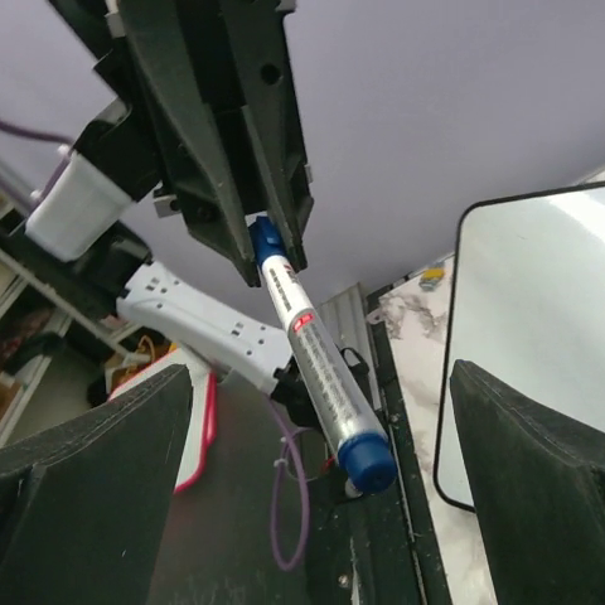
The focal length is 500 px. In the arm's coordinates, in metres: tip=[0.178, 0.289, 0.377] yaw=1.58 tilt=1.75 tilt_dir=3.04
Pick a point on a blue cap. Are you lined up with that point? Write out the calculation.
Blue cap: pixel (364, 456)
Going straight down, the gripper lands at: (320, 370)
Error right in the picture ~ 0.024 m
Error up in the picture ~ -0.050 m
Picture right, in the arm's axes = (cos(yaw), sin(yaw)) = (cos(1.58), sin(1.58)) = (-0.009, 1.000)
Picture up, in the arm's axes = (-sin(yaw), cos(yaw)) = (-1.000, -0.009)
Move = error right * picture right + error up * picture up = 0.024 * (-0.009, 1.000) + (-0.050) * (-1.000, -0.009) = (0.050, 0.024) m
Target = tip + move = (0.178, 0.289) + (0.050, 0.024) = (0.228, 0.313) m
Length of the move = sqrt(0.050**2 + 0.024**2) = 0.055 m
Lined up (within 0.02 m)? 0.055 >= 0.02, so no
